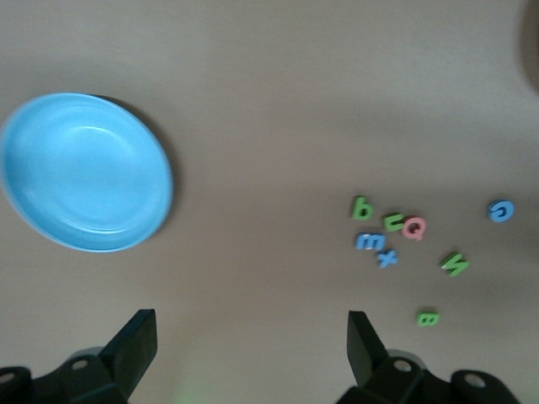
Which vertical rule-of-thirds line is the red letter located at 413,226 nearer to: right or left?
right
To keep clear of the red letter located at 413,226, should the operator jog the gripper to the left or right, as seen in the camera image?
left
